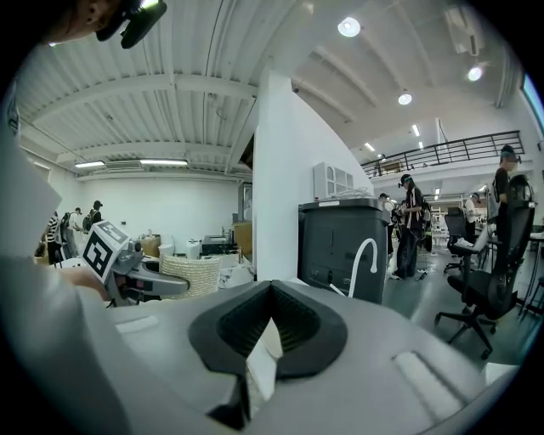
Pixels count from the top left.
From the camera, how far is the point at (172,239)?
3.204 m
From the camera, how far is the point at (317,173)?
2.043 m
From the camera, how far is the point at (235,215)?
3.883 m
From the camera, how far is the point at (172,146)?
2.060 m
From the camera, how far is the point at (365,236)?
0.584 m
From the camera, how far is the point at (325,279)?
0.731 m
